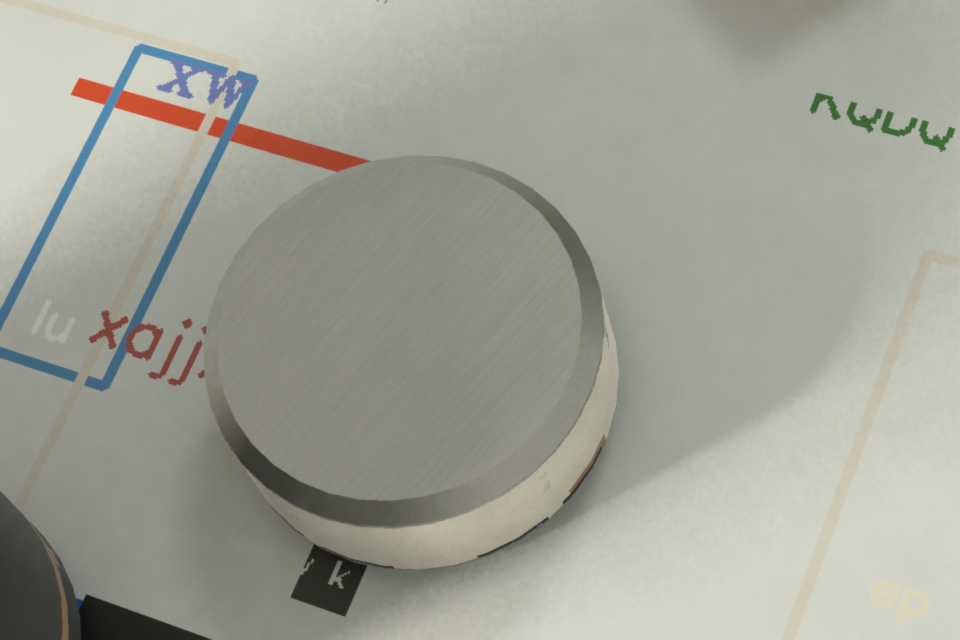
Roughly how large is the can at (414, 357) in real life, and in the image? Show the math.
True span ≈ 8.8 cm
Opposite edges: (301, 192), (534, 530)
Span in the image = sqrt((534 - 301)^2 + (530 - 192)^2) = 411 px
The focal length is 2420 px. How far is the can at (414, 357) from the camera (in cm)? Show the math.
Depth = focal length * true span / span in the image = 2420 * 8.8 / 411 = 51.8 cm
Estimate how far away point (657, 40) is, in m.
0.56
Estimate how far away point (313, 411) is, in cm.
49.5
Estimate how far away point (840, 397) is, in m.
0.51
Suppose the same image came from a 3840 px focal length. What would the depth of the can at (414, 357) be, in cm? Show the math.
Depth = focal length * true span / span in the image = 3840 * 8.8 / 411 = 82.2 cm
